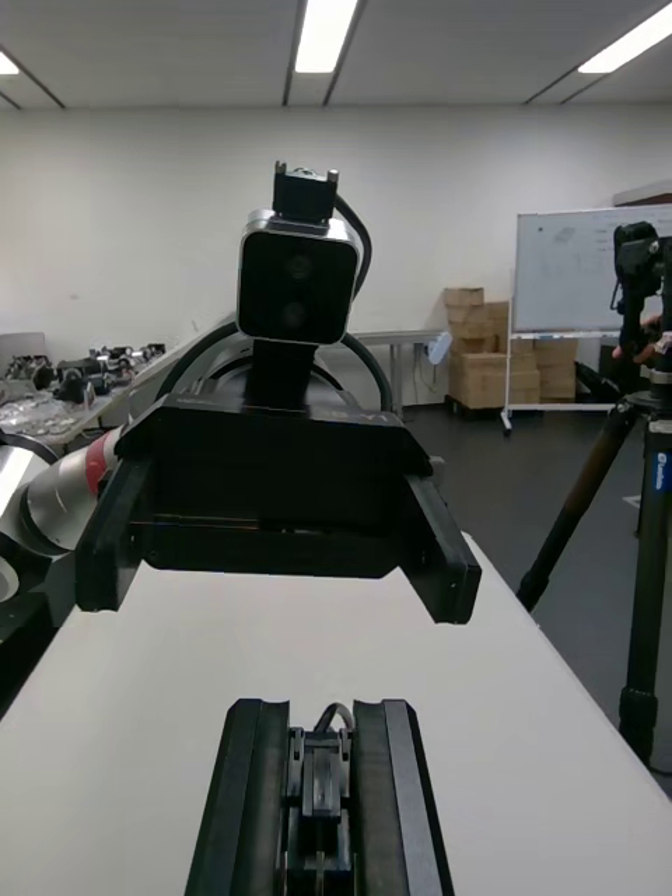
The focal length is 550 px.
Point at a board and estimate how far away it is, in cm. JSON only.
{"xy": [560, 272], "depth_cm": 450.9}
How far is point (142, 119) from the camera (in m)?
4.86
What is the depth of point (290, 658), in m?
0.78
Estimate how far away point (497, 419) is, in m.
5.18
